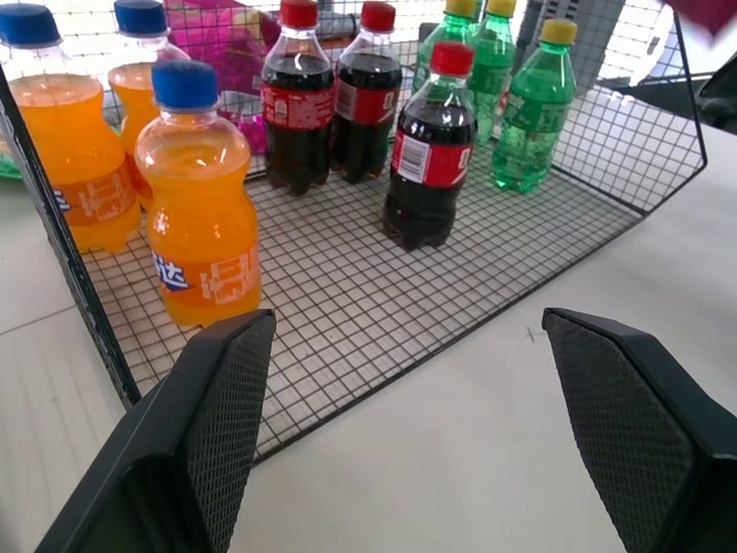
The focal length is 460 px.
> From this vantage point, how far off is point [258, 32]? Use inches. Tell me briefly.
Point [258, 32] lies at roughly 17.5 inches from the camera.
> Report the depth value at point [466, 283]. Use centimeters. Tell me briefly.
Point [466, 283] sits 35.8 centimeters from the camera.
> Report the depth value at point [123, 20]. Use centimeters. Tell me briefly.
Along the camera's viewing axis, point [123, 20] is 27.9 centimeters out.
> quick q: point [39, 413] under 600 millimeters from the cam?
yes
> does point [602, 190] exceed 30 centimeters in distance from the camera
yes
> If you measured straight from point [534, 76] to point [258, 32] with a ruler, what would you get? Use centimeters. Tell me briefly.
The straight-line distance between point [534, 76] and point [258, 32] is 27.2 centimeters.
